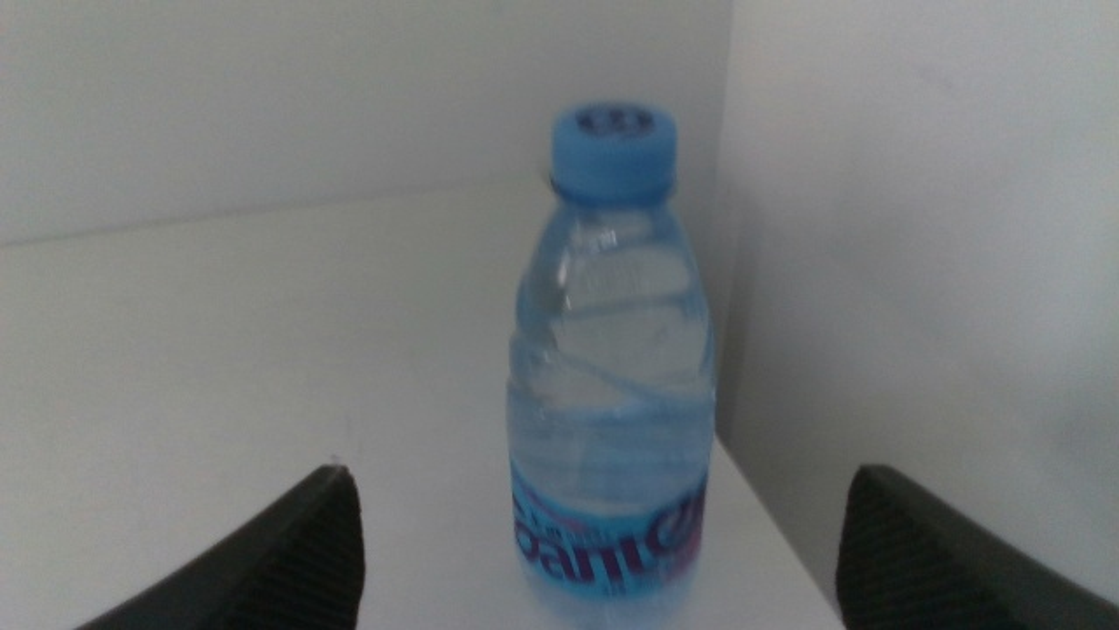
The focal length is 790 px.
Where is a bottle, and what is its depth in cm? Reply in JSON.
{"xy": [584, 532], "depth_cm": 23.3}
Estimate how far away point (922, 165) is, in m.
0.398
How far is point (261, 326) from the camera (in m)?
0.423
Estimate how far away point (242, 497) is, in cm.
31.8
